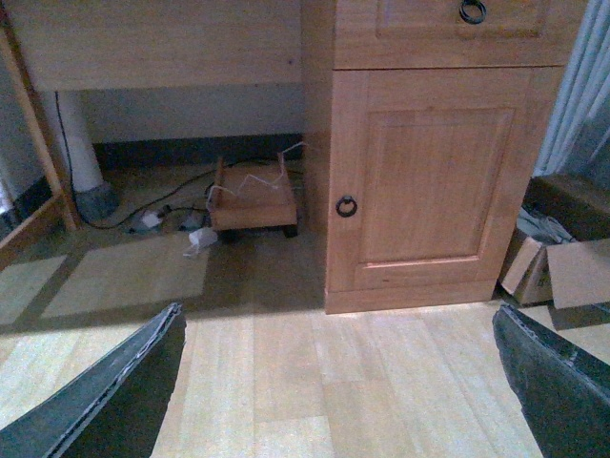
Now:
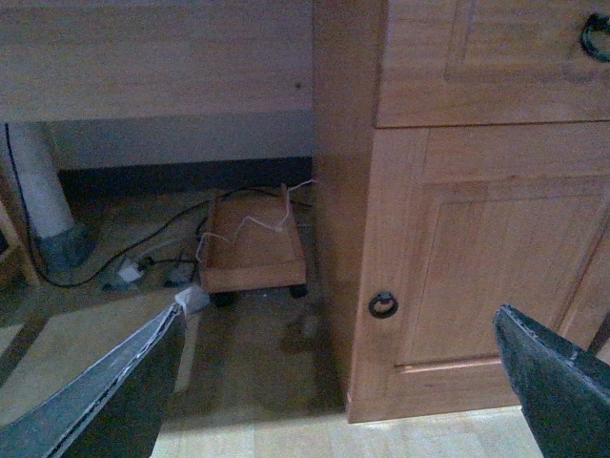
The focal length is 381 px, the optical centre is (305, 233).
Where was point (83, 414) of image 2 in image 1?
on the gripper
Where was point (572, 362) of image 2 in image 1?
on the gripper
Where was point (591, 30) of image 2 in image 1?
moved
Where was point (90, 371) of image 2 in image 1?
on the gripper
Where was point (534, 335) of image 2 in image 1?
on the gripper
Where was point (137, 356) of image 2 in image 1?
on the gripper
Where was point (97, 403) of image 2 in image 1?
on the gripper
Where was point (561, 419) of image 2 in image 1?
on the gripper
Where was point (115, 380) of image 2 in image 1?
on the gripper
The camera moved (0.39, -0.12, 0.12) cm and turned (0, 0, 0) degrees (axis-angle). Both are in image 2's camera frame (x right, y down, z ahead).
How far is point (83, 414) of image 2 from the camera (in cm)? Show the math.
In image 1: it moves with the camera, so can't triangulate
Depth ~ 6.3 cm
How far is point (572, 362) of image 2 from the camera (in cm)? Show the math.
In image 1: it moves with the camera, so can't triangulate
Depth ~ 7.6 cm
